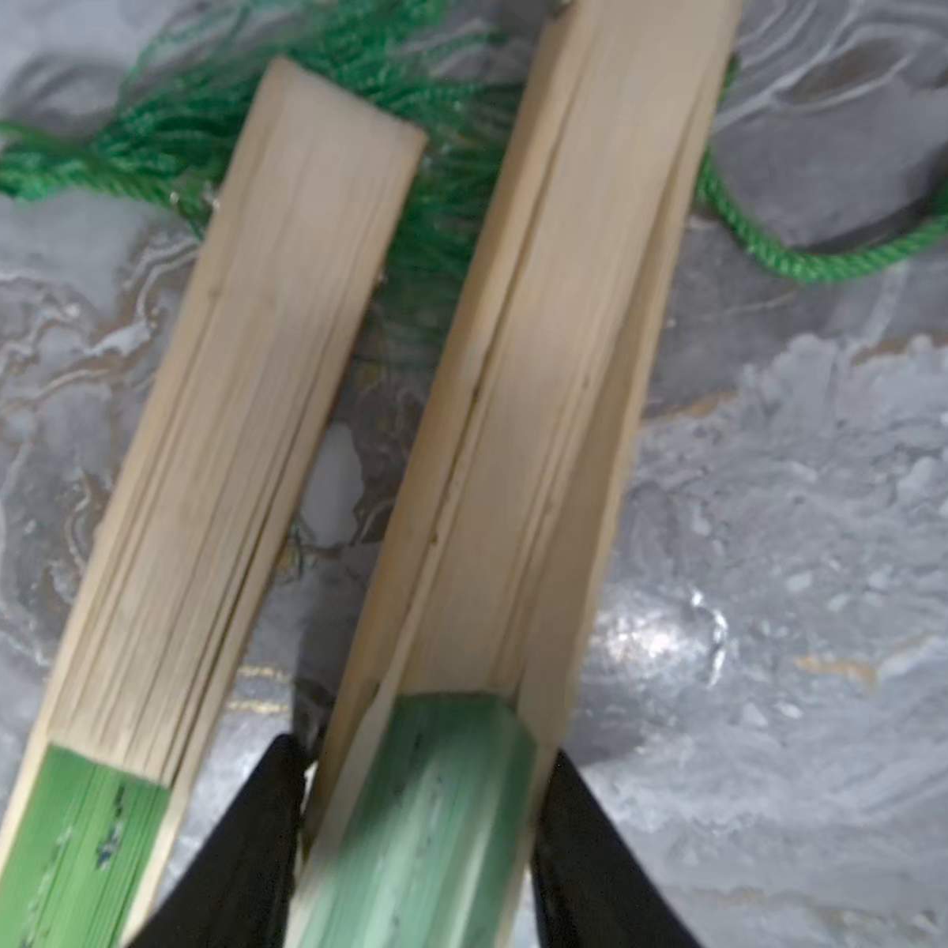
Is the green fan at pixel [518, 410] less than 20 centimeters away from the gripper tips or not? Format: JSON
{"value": true}
